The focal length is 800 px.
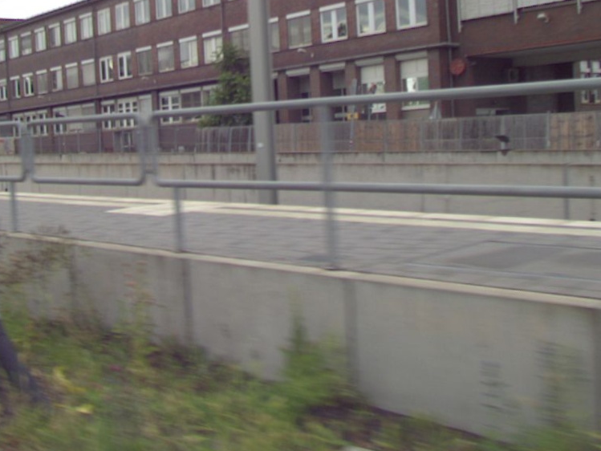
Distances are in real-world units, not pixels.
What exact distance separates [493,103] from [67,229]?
42281 mm

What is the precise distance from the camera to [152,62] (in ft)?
192

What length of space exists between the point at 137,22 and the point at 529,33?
31182 mm

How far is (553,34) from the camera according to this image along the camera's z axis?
39441 millimetres

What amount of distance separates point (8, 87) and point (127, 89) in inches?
811

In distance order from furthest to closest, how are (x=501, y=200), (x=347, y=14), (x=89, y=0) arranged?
1. (x=89, y=0)
2. (x=347, y=14)
3. (x=501, y=200)

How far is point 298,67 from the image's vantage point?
48630 mm

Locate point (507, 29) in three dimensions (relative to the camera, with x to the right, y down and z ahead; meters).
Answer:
(10.00, -9.41, 40.74)

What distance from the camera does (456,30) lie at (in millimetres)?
42400

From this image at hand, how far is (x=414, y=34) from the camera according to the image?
43.1m

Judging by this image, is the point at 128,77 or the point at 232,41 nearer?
the point at 232,41

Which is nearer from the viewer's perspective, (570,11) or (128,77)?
(570,11)

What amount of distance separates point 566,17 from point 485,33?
392cm

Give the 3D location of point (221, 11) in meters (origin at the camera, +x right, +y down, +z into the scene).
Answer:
(-5.19, -13.86, 52.41)

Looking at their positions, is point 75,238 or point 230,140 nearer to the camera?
point 75,238

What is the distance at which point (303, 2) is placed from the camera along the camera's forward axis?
4769cm

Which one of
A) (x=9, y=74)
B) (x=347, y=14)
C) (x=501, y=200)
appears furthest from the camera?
(x=9, y=74)

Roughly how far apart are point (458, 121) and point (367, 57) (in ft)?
27.8

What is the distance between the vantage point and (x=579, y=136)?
3462cm

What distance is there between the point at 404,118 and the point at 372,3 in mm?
6520

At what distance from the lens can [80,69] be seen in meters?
65.3

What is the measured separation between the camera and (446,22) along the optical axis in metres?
42.3

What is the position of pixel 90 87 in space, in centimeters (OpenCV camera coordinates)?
(-1757, -1119, 6473)
